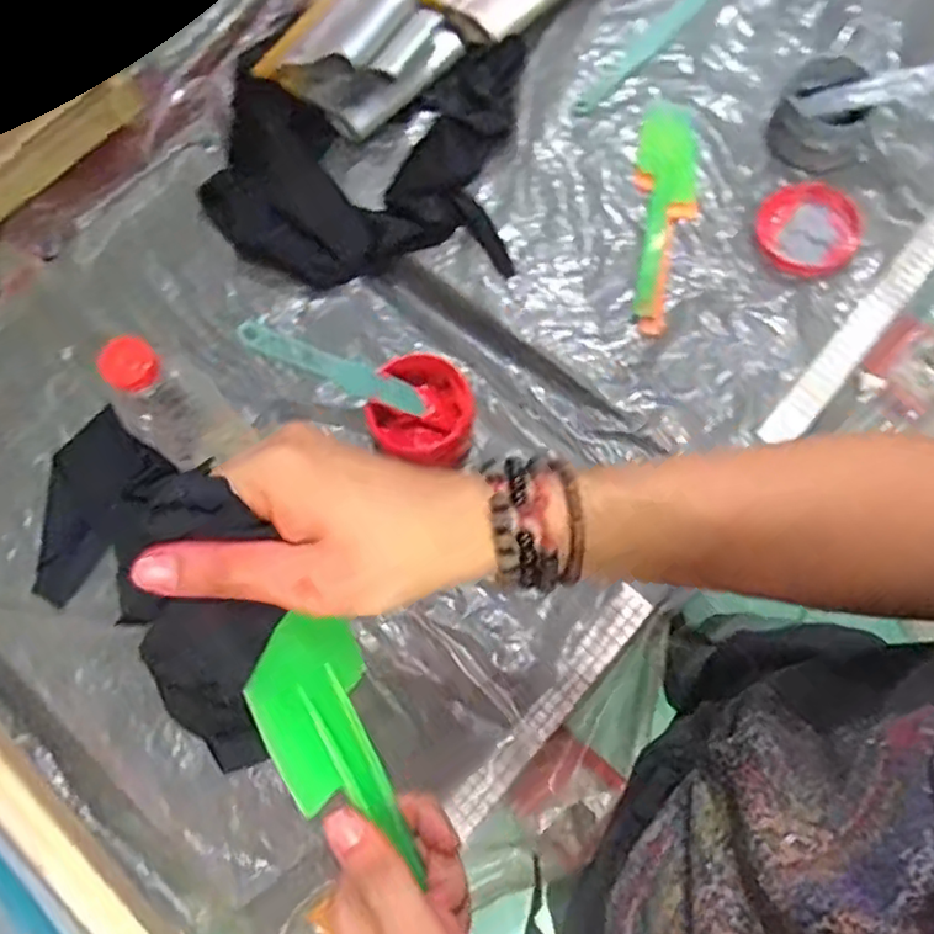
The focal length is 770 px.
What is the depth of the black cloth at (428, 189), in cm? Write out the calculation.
Edge pixels: (228, 134), (510, 134)
Real size ~ 27.7 cm
Apparent size = 510 - 228 = 282 px
Depth = focal length * real size / apparent size = 770 * 27.7 / 282 = 75.6 cm
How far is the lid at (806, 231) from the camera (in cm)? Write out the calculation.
Edge pixels: (754, 229), (862, 229)
Real size ~ 10.2 cm
Apparent size = 862 - 754 = 108 px
Depth = focal length * real size / apparent size = 770 * 10.2 / 108 = 72.7 cm
